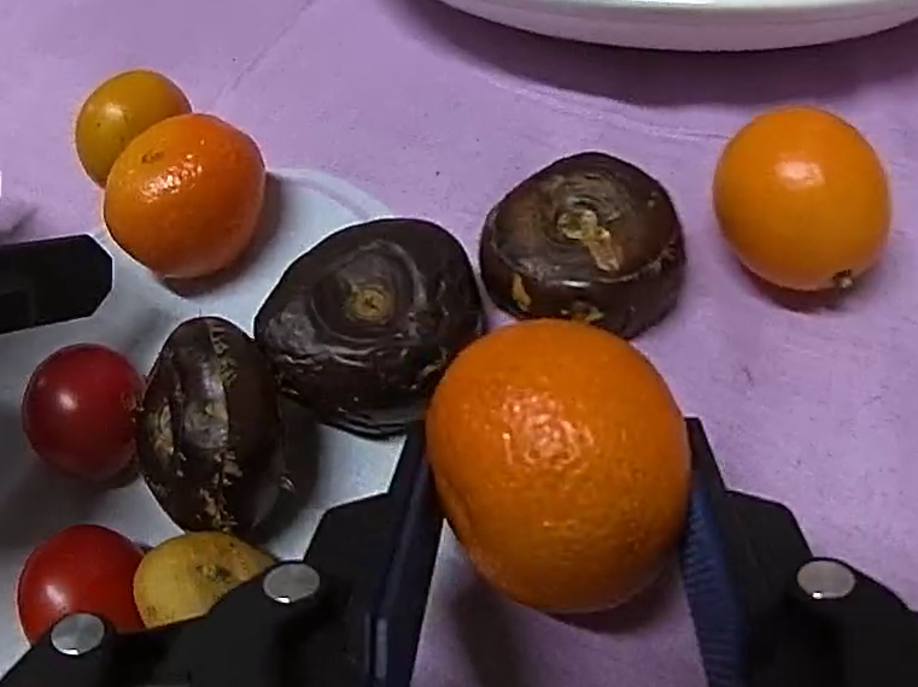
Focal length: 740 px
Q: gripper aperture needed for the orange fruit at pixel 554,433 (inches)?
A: 1.4
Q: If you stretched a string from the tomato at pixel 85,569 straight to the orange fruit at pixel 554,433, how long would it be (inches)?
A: 3.6
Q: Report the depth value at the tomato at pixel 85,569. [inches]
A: 4.1
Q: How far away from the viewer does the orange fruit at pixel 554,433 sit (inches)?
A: 3.7
